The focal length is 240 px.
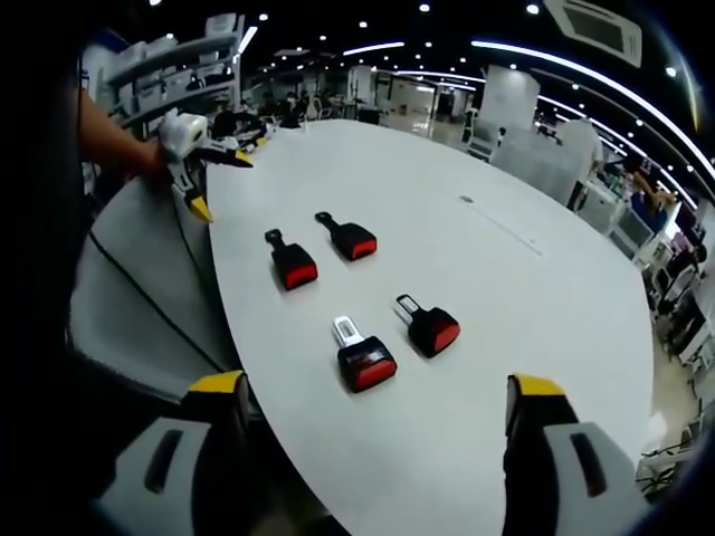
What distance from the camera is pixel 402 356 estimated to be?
0.253m

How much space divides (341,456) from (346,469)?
15mm

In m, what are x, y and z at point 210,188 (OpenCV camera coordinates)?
(-0.464, -0.257, 0.565)

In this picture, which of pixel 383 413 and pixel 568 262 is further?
pixel 568 262

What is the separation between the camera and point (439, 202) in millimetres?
550

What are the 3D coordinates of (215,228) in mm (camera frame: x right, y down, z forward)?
(-311, -94, 412)

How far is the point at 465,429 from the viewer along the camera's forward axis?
0.624 feet

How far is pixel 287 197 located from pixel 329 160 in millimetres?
309

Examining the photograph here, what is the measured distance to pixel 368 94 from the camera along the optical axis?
187.43 inches

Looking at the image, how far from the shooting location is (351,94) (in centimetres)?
467.0

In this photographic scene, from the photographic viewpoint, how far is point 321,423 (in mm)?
192

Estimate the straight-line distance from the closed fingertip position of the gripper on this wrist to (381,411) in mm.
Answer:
110

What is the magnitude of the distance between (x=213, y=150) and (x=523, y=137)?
4.139ft

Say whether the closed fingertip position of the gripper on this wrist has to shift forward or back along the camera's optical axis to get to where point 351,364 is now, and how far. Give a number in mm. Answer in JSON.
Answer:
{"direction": "forward", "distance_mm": 92}

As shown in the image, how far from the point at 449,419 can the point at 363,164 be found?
0.736m

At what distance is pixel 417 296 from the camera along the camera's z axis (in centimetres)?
32.2

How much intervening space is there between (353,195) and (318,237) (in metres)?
0.183

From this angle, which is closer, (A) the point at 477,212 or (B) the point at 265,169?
(A) the point at 477,212

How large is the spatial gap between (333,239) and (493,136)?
2950 millimetres

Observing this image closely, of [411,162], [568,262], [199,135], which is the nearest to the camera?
[199,135]

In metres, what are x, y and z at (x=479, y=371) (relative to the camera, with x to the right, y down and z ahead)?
(0.136, 0.116, 0.241)

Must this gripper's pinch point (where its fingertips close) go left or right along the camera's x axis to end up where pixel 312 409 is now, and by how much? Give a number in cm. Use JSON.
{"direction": "left", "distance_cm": 5.6}

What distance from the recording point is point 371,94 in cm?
477.3

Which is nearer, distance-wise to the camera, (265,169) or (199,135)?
(199,135)

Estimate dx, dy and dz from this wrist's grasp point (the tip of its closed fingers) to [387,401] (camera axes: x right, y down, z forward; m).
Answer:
(0.018, 0.067, 0.089)

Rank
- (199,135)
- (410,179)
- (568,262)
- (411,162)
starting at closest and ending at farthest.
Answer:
(199,135) < (568,262) < (410,179) < (411,162)

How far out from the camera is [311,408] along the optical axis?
0.665ft
